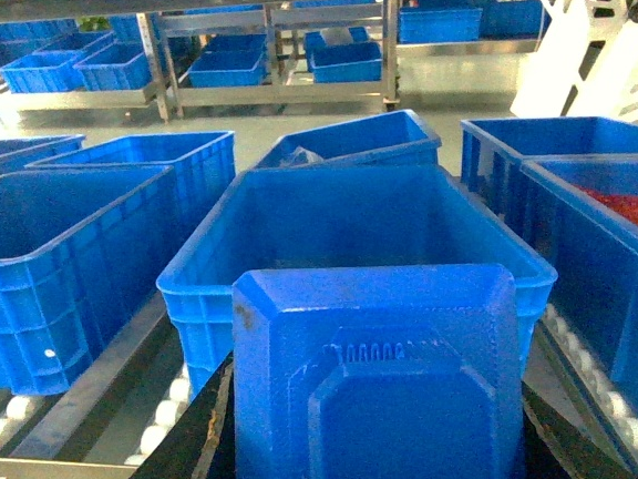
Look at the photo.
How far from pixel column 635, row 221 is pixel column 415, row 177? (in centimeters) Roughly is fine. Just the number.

32

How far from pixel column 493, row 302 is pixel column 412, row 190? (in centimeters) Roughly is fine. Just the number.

70

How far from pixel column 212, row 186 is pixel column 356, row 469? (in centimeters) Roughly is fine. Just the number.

104

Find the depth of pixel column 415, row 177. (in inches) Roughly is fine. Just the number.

29

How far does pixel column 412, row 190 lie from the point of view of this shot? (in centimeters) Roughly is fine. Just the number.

75

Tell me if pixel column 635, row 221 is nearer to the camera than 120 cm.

Yes.

